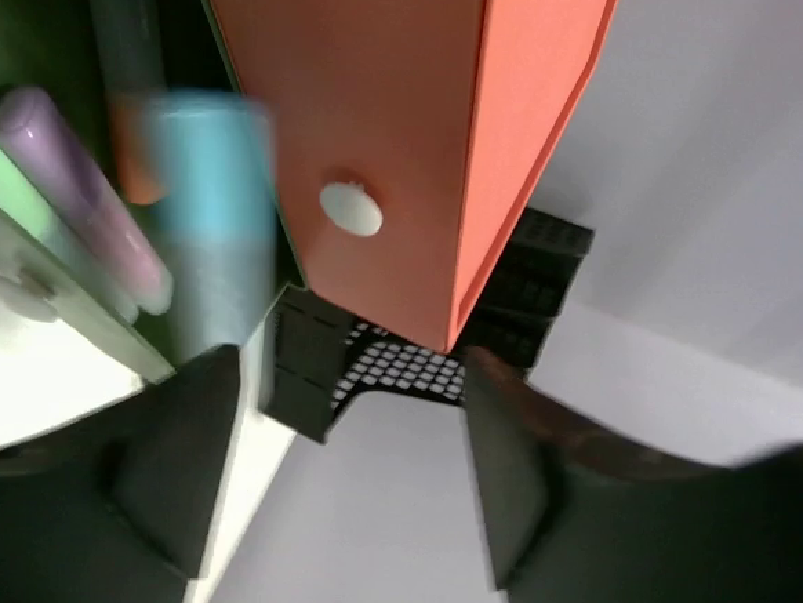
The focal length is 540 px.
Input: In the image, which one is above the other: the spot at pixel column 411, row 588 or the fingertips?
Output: the fingertips
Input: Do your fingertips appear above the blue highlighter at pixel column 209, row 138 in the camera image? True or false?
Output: false
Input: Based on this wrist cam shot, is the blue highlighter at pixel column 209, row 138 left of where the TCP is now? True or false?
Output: true
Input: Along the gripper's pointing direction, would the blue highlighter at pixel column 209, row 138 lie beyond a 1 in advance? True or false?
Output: true
